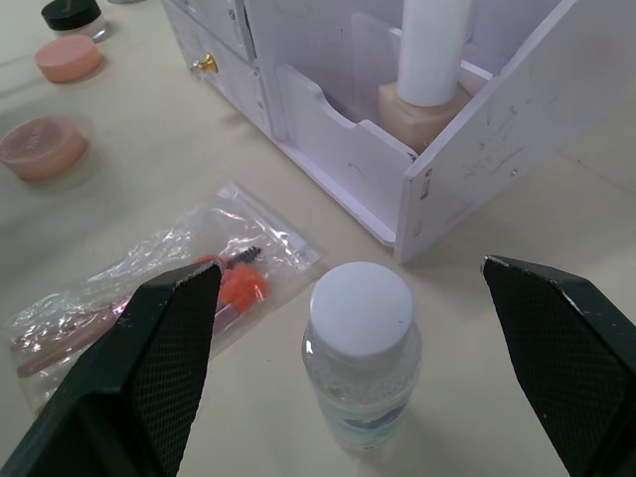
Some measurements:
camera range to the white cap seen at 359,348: 8 cm.
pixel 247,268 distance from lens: 20 cm.
